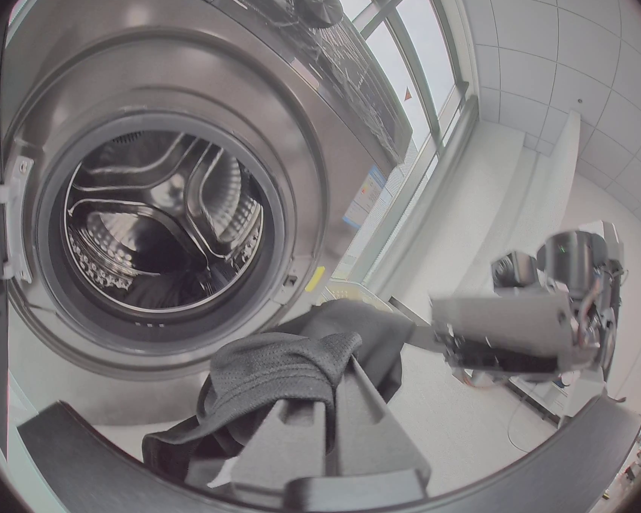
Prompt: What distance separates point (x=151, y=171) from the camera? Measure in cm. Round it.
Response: 31cm

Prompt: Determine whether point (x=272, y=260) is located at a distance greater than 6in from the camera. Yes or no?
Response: yes

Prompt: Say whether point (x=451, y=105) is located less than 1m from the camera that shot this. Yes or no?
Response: no

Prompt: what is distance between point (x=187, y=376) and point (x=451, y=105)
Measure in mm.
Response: 2951mm

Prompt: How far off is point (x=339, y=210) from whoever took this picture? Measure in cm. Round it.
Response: 31cm

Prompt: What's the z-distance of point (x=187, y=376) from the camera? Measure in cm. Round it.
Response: 29cm

